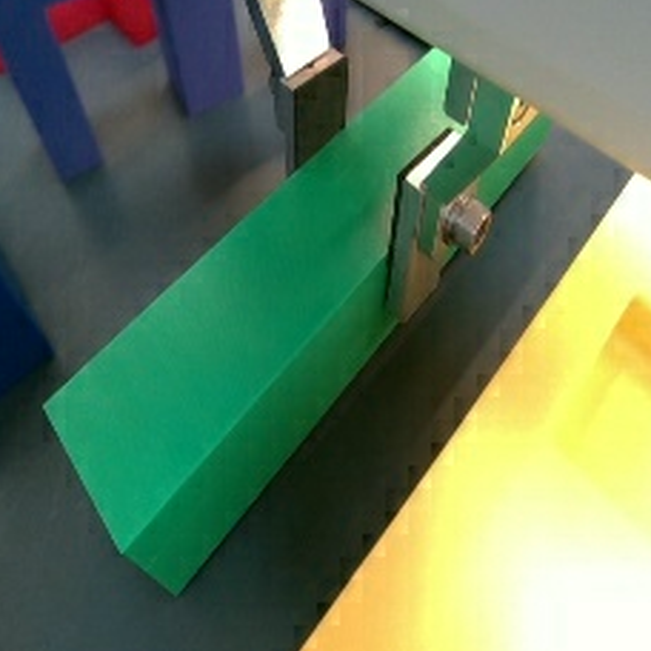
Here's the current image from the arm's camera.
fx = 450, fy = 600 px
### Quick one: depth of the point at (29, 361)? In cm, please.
About 15.5 cm.

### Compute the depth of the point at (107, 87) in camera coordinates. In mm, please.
The point at (107, 87) sits about 231 mm away.

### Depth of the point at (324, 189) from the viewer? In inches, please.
About 5.2 in.

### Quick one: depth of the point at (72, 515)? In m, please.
Its depth is about 0.135 m.

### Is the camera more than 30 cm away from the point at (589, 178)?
nope

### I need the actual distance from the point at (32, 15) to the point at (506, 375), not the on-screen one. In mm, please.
Looks like 179 mm.

